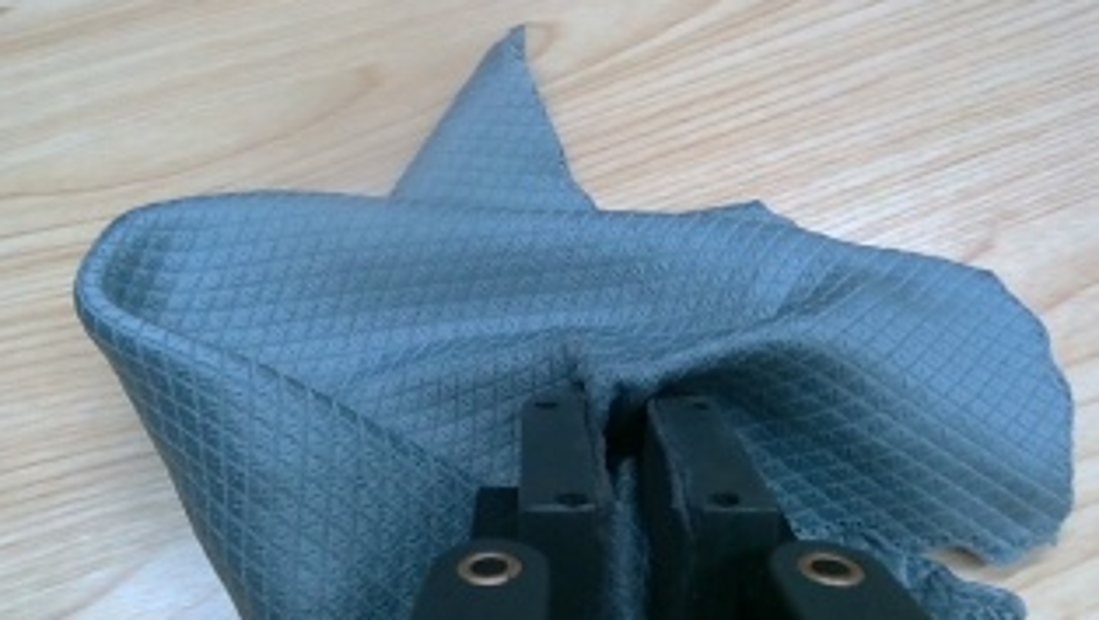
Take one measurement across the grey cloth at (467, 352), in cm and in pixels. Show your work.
Actual span: about 12.6 cm
Opposite edges: (123, 381), (1019, 308)
Apparent span = sqrt((1019 - 123)^2 + (381 - 308)^2) = 899 px
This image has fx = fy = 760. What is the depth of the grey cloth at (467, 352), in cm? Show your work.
Depth = focal length * actual span / apparent span = 760 * 12.6 / 899 = 10.7 cm
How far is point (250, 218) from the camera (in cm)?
11.6
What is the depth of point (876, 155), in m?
0.154
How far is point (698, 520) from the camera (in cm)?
7.6
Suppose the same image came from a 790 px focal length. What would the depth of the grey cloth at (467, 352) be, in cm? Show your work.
Depth = focal length * actual span / apparent span = 790 * 12.6 / 899 = 11.1 cm
